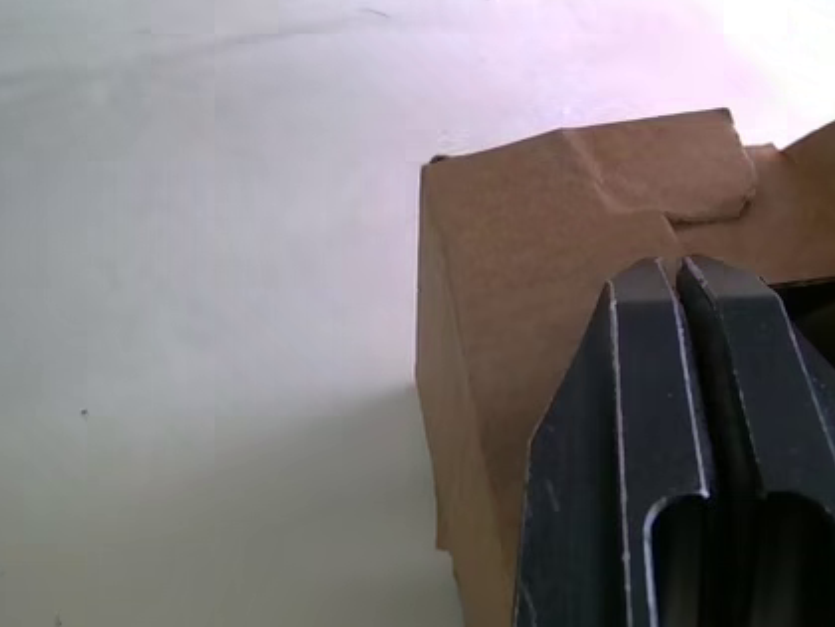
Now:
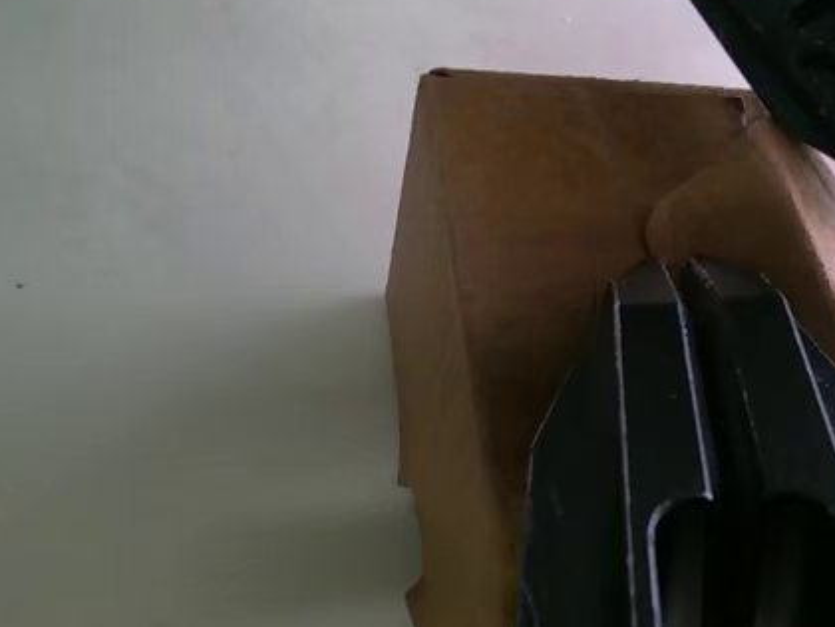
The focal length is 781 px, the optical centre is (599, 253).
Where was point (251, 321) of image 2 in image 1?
[293, 416]
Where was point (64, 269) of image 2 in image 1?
[129, 389]
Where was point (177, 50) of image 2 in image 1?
[216, 186]
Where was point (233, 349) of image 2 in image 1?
[279, 443]
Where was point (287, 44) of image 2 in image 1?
[310, 168]
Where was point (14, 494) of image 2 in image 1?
[96, 592]
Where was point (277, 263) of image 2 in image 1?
[313, 362]
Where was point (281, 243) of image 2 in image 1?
[316, 344]
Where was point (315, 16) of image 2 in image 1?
[333, 140]
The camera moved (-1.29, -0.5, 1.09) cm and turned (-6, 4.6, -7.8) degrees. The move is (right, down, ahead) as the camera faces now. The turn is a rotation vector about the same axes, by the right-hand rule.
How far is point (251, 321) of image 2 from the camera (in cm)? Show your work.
In image 1: (293, 416)
Lens distortion: small
With the camera's turn undone = (293, 416) rotated by (6, -4.6, 7.8) degrees = (209, 289)
Disparity in x = 209 - 251 = -42 px
Pixels from centre = 209 - 599 = -390 px
Depth = (focal length * move right - pixels from centre * move ahead) / disparity = (781 * (-1.29) - (-390) * 1.09) / (-42) = (-1007.49 - (-425.1)) / (-42) = -582.39 / (-42) = 13.9 cm
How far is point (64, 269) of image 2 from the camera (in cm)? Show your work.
In image 1: (129, 389)
Lens distortion: too large to triangulate
Depth ~ 13.3 cm
